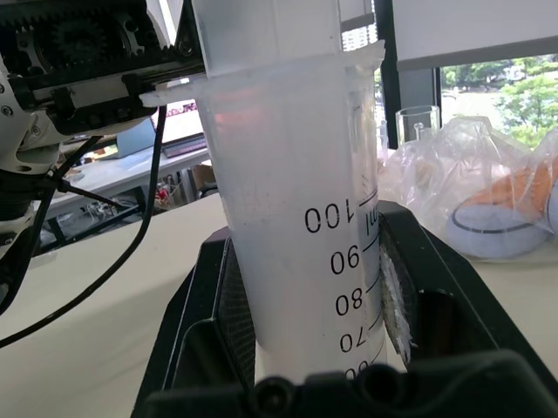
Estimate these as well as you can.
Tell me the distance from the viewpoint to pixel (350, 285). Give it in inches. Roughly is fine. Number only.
3
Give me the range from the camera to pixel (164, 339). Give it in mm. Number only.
61
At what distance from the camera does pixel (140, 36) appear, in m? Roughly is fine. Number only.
0.13
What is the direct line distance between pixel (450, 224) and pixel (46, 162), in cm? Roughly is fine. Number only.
32
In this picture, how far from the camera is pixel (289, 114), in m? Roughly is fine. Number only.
0.06
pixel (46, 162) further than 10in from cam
No
